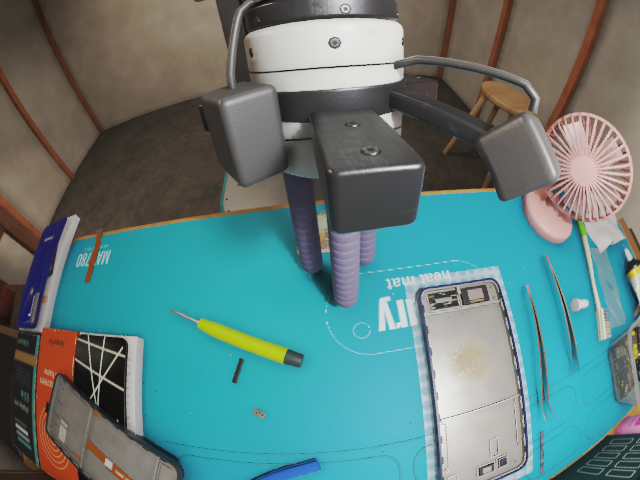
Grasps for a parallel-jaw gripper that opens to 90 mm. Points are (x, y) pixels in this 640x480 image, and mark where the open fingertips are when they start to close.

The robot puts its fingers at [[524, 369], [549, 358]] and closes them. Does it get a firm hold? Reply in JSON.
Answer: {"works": true}

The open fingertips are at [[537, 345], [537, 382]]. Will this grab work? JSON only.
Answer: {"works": false, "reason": "too_narrow"}

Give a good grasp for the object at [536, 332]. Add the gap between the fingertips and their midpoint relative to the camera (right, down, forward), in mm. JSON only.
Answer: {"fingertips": [[523, 357], [548, 349]], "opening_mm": 31, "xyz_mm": [180, 94, 155]}

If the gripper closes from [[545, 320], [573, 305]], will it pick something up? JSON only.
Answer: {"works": false, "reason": "blocked"}

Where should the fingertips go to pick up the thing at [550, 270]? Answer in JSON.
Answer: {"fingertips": [[544, 295], [566, 294]]}

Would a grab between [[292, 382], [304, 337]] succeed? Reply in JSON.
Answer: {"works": false, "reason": "off_balance"}

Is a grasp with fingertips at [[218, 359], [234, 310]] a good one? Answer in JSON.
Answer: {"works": true}

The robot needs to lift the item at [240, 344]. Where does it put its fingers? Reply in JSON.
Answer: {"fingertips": [[222, 356], [238, 316]]}

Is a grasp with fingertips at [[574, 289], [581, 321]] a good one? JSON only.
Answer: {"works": true}

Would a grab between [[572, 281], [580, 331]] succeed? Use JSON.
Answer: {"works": true}

